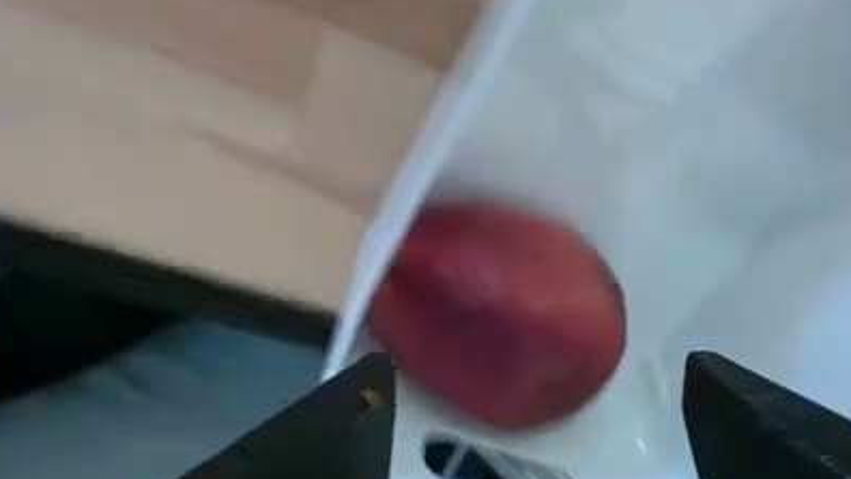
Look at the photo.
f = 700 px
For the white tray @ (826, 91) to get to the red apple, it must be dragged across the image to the left.
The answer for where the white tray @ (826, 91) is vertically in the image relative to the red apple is up.
